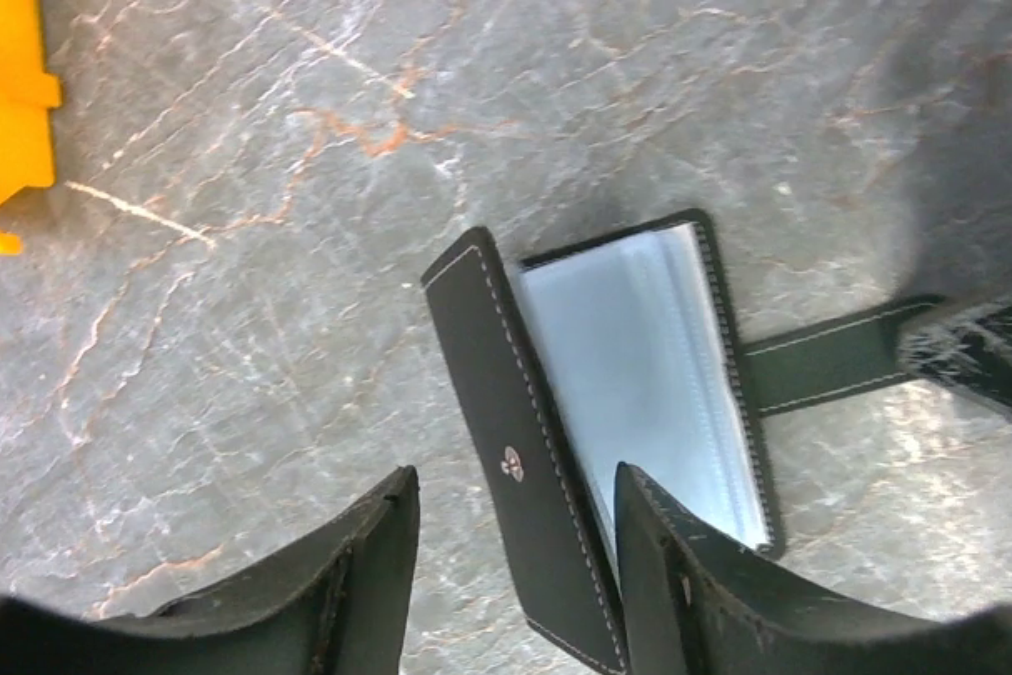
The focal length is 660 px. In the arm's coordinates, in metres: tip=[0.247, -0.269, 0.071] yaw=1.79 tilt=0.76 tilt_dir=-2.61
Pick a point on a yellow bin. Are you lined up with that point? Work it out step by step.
Yellow bin: pixel (19, 92)
Spot straight below the gripper: (569, 436)
Offset right in the picture ≈ -0.184 m
Offset up in the picture ≈ 0.112 m
Picture right, in the arm's axes = (cos(yaw), sin(yaw)) = (cos(1.79), sin(1.79)) = (-0.217, 0.976)
Picture up, in the arm's axes = (-sin(yaw), cos(yaw)) = (-0.976, -0.217)
Move = offset right × picture right + offset up × picture up = -0.184 × (-0.217, 0.976) + 0.112 × (-0.976, -0.217) = (-0.069, -0.204) m
New position = tip + move = (0.247, -0.269) + (-0.069, -0.204) = (0.178, -0.473) m
Distance to move = √((-0.069)² + (-0.204)²) = 0.215 m
Lined up (within 0.02 m)? 0.215 ≥ 0.02, so no
